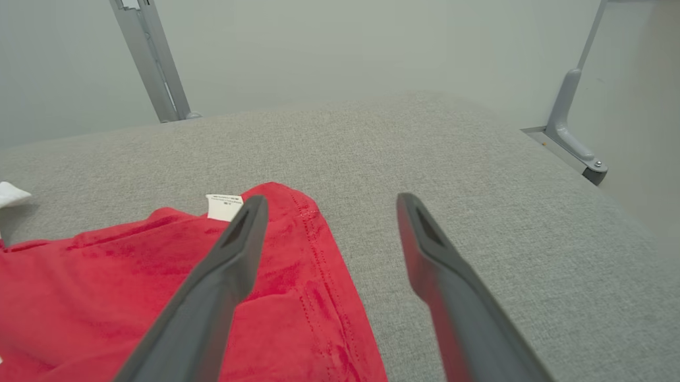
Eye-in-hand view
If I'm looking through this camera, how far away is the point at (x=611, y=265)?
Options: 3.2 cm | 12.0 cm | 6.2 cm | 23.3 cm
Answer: 23.3 cm
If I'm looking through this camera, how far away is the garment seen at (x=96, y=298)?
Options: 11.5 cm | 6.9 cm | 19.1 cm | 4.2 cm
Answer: 19.1 cm
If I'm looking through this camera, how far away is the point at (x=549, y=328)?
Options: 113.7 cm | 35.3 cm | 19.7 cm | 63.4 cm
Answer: 19.7 cm
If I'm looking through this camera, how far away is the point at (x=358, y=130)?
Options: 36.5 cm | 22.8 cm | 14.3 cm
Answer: 36.5 cm
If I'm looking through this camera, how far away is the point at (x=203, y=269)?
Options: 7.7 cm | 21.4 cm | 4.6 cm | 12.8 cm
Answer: 7.7 cm
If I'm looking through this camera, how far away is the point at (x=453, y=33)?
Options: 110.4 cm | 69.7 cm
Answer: 69.7 cm
